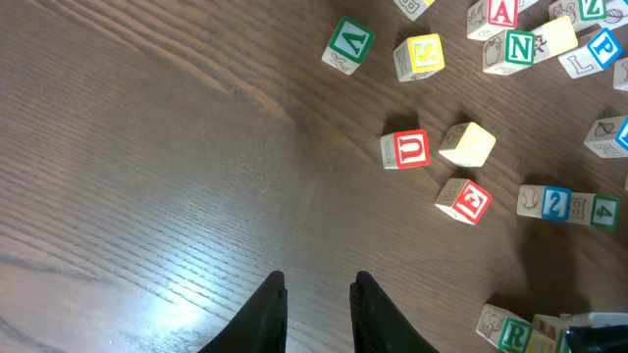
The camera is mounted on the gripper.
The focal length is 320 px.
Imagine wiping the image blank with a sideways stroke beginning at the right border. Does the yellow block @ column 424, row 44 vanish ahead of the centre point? Yes
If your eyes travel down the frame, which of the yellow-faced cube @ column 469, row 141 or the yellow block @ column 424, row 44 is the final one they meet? The yellow-faced cube
